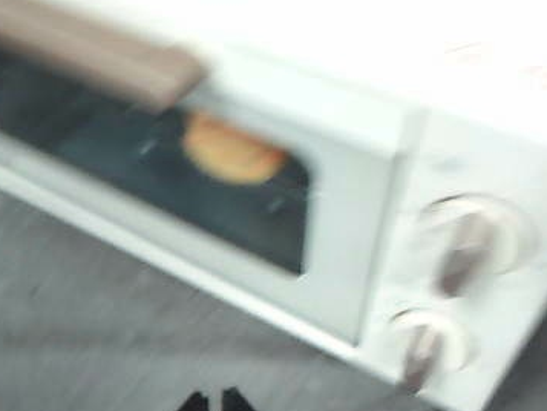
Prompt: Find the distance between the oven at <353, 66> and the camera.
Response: 9.2 inches.

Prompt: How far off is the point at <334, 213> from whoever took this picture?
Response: 11.3 inches.

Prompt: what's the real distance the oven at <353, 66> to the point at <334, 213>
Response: 2.8 inches.

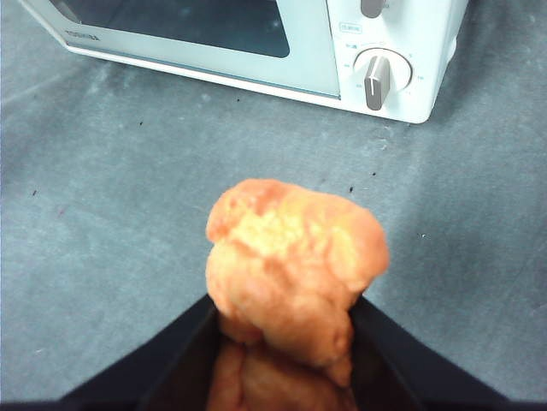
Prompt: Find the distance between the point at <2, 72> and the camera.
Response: 17.9 inches.

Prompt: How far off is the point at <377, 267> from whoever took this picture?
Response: 4.2 inches.

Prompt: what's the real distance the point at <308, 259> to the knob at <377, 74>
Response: 6.2 inches.

